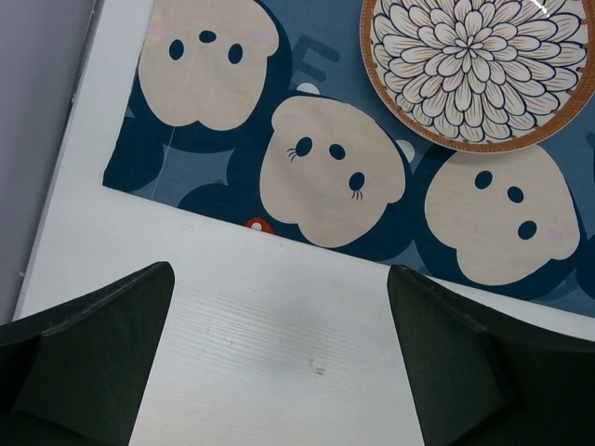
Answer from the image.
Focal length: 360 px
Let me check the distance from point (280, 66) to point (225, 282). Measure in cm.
20.5 centimeters.
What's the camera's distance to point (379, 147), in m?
0.330 meters.
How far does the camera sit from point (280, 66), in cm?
33.4 centimeters.
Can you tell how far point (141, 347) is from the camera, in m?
0.120 meters.
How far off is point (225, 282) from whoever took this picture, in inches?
13.1 inches.
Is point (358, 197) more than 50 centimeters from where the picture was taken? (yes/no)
No.
